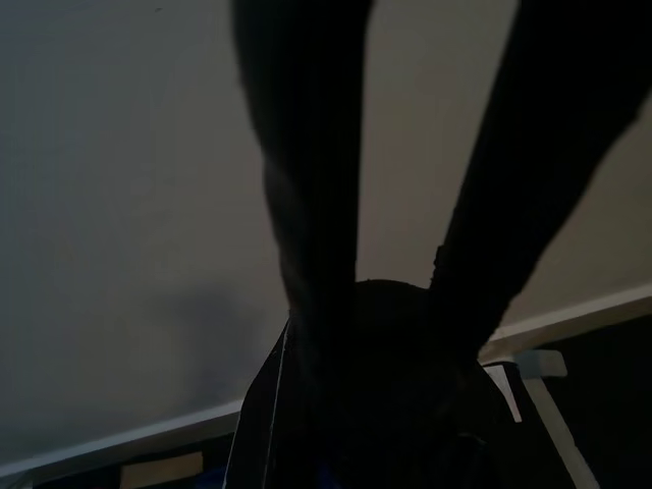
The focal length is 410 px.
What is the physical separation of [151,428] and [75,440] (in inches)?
3.74

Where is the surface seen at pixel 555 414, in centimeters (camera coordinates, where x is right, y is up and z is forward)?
(28.6, -21.8, 50.9)

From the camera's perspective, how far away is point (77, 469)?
0.56 metres

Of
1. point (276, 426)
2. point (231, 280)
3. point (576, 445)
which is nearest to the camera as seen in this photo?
point (276, 426)

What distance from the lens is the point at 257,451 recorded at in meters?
0.06

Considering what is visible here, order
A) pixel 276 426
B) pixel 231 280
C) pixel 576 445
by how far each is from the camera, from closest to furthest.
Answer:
1. pixel 276 426
2. pixel 231 280
3. pixel 576 445

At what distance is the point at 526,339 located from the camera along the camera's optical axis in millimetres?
531

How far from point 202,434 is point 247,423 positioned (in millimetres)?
561

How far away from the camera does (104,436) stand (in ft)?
1.75

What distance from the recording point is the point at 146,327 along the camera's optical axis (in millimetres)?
381

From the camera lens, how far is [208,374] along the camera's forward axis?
45.9 centimetres

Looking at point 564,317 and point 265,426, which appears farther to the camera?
point 564,317

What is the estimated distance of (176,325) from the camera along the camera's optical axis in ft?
1.27

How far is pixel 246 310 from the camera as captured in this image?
1.268 feet

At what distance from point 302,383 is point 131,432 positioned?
0.58m

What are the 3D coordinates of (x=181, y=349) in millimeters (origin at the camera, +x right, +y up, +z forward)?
(-148, -112, 416)

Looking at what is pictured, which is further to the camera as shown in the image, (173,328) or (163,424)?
(163,424)

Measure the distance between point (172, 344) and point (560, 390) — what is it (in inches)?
18.91

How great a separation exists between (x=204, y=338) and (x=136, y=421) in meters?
0.21

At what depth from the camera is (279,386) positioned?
0.07 metres

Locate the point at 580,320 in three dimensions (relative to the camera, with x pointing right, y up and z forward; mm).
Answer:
(329, -104, 528)

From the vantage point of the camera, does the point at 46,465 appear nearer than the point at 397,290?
No

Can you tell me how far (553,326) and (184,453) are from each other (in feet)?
1.72
